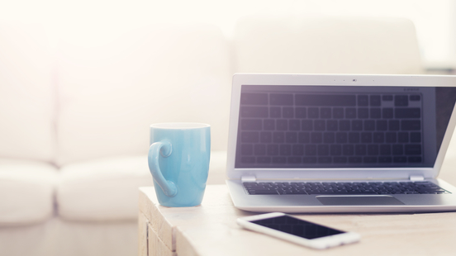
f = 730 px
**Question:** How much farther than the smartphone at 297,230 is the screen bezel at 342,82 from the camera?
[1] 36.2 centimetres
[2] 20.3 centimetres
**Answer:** [2] 20.3 centimetres

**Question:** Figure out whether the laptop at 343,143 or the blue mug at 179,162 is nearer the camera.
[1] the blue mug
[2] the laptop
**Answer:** [1] the blue mug

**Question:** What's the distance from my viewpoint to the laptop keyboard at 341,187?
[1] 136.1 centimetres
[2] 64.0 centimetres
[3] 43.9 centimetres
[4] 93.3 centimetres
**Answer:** [4] 93.3 centimetres

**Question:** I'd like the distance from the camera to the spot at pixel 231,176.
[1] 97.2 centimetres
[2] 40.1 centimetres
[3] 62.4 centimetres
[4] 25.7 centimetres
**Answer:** [1] 97.2 centimetres

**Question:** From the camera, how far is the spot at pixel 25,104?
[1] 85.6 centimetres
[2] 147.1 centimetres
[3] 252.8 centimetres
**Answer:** [2] 147.1 centimetres

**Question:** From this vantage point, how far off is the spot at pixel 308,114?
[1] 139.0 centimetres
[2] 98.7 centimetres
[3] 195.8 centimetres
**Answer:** [2] 98.7 centimetres

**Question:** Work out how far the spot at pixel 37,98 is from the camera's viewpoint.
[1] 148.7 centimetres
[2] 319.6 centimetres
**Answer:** [1] 148.7 centimetres

